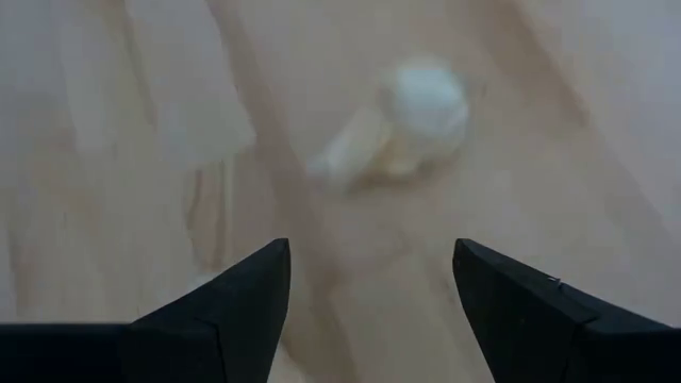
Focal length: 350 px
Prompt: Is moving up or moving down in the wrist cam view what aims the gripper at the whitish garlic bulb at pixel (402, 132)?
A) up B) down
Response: A) up

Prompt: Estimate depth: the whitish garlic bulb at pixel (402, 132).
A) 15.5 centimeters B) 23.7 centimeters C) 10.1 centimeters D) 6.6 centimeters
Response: A) 15.5 centimeters

